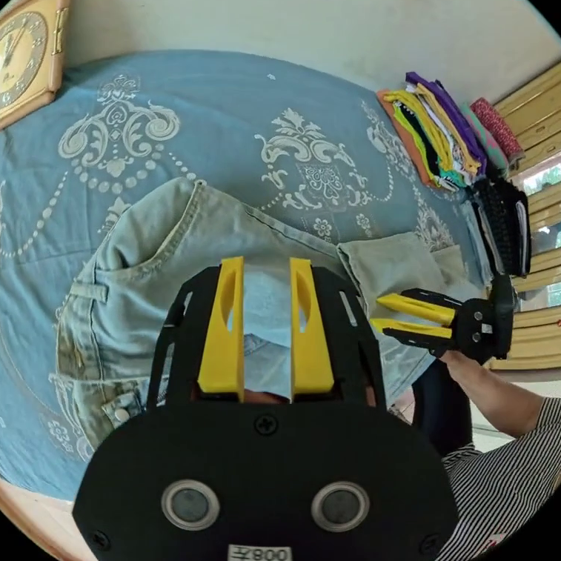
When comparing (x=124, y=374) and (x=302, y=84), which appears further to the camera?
(x=302, y=84)

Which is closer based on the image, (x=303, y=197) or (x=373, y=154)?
(x=303, y=197)

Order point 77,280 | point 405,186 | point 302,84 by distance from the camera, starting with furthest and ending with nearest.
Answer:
point 405,186 → point 302,84 → point 77,280

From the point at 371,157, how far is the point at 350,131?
0.316 feet

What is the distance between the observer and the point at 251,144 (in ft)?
1.16

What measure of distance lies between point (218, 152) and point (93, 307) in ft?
1.05

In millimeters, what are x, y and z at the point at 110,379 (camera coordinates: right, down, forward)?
(-211, 129, 191)

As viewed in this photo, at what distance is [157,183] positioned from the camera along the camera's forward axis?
0.28 metres

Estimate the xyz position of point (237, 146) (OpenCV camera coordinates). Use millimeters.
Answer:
(-78, -253, 340)

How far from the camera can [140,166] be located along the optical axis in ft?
0.87

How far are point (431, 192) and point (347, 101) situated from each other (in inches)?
17.79

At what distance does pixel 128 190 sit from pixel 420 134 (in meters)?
0.89

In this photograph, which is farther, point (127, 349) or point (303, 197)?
point (303, 197)

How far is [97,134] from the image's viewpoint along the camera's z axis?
229mm

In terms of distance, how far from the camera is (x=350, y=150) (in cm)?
47.1

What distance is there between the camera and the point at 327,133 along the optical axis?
1.464 ft

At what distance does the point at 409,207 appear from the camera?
52.5 cm

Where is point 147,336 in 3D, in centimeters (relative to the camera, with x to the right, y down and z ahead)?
(-15.9, 6.9, 21.5)

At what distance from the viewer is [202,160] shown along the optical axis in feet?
1.02

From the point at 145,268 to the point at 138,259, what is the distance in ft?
0.04

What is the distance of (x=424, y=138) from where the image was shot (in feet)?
1.77

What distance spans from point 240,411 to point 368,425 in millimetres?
37

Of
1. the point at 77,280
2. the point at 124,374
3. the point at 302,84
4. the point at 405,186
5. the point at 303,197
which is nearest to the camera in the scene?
the point at 77,280
